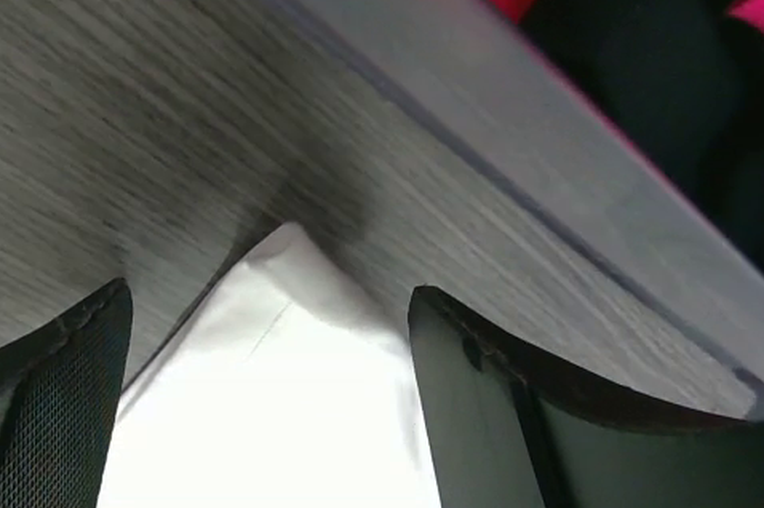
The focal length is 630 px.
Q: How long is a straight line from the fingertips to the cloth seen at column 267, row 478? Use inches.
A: 2.8 in
